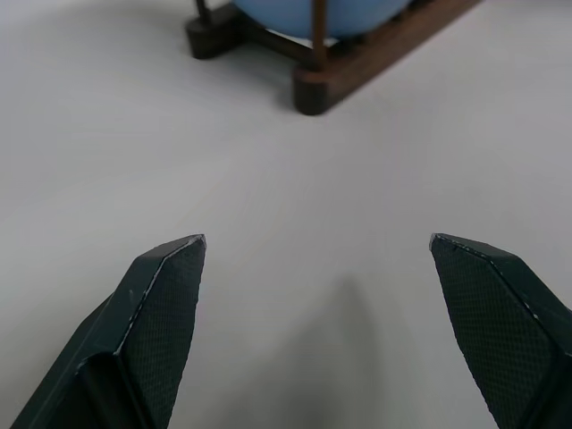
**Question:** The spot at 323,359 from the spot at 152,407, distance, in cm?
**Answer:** 6.0 cm

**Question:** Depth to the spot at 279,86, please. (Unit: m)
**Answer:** 0.212 m

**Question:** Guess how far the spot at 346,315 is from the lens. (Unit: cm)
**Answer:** 12.0 cm

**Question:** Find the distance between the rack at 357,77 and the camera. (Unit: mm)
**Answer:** 196 mm

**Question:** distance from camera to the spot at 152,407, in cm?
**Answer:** 6.4 cm

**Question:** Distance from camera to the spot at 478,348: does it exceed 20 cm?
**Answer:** No

